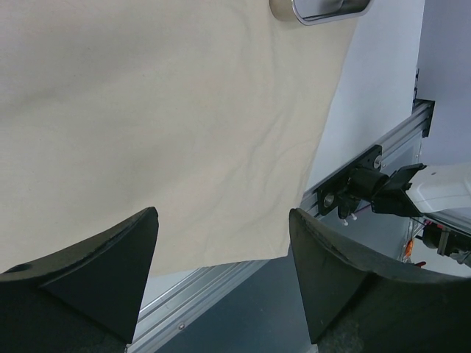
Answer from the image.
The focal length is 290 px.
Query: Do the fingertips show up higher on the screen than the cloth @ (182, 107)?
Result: No.
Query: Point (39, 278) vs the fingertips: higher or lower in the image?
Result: In the image, point (39, 278) appears lower than the fingertips.
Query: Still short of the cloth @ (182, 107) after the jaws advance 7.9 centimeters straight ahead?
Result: Yes.
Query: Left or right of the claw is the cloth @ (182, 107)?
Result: Hmm, left.
